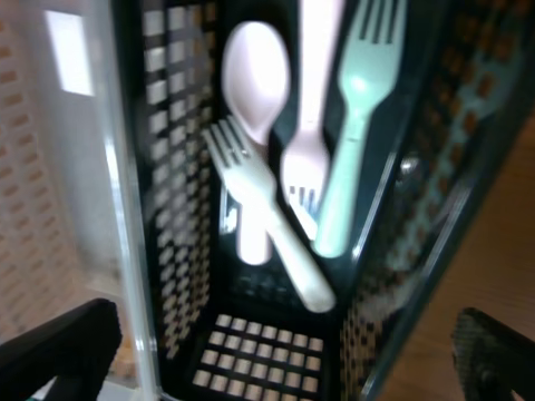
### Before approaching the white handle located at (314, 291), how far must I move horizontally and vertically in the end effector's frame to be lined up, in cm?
right 2.1, down 9.3

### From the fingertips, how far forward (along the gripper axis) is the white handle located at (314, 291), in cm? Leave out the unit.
13.3

